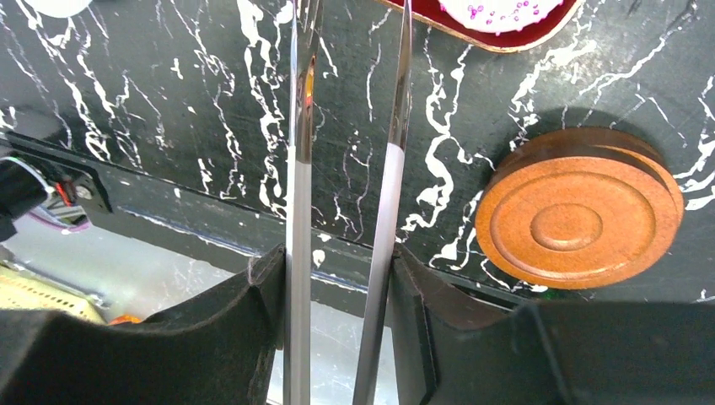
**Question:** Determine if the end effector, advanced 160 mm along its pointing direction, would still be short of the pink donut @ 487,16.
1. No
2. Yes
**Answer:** 1. No

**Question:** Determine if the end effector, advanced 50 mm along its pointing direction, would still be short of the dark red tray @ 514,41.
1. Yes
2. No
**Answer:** 1. Yes

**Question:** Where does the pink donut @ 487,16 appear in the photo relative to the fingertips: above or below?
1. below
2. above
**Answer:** 2. above

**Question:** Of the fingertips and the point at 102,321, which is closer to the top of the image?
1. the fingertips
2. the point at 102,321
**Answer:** 1. the fingertips

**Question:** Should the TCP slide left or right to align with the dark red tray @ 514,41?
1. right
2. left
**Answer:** 1. right

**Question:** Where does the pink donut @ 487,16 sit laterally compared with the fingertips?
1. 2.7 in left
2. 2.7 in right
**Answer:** 2. 2.7 in right

